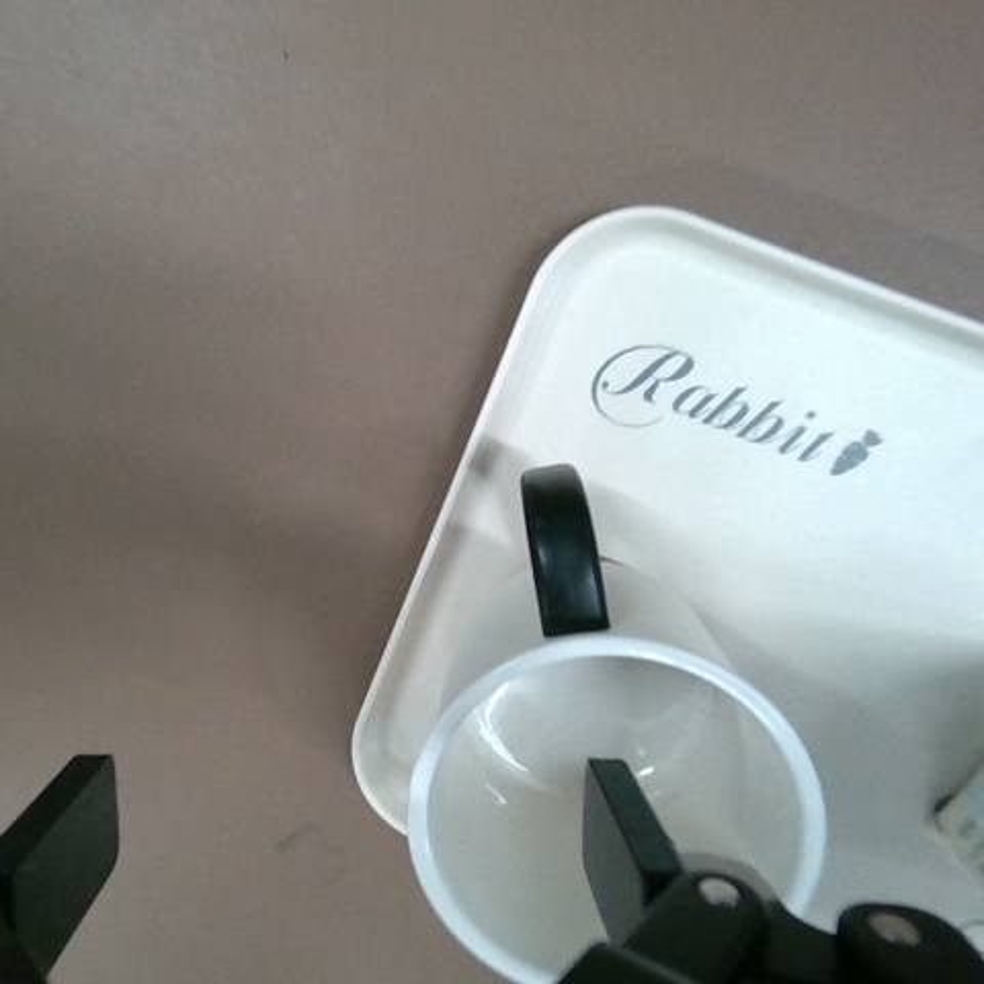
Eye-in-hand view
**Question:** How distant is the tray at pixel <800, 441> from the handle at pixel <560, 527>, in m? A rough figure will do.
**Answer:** 0.11 m

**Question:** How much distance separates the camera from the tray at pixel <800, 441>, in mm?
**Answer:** 245 mm

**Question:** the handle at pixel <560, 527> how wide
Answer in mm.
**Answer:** 15 mm

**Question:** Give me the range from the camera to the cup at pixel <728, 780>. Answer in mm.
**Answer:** 240 mm

